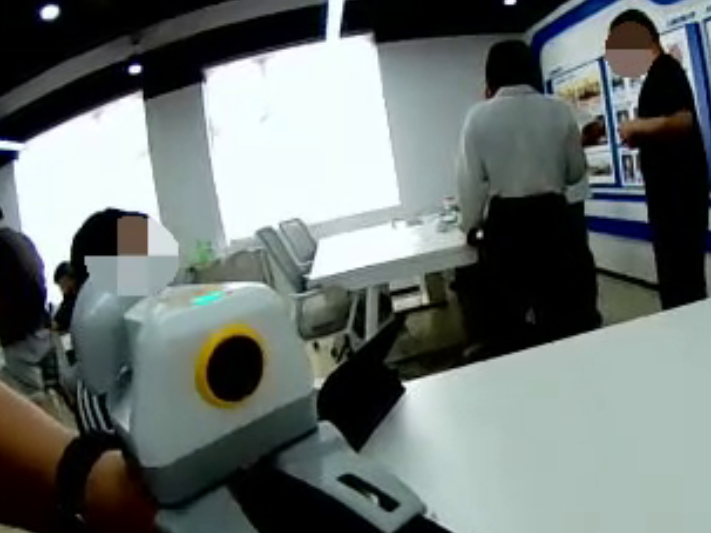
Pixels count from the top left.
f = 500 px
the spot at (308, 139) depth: 181.9 inches
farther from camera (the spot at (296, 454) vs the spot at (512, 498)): the spot at (512, 498)
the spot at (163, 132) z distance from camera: 178.1 inches
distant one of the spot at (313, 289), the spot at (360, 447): the spot at (313, 289)
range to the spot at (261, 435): 6.9 inches
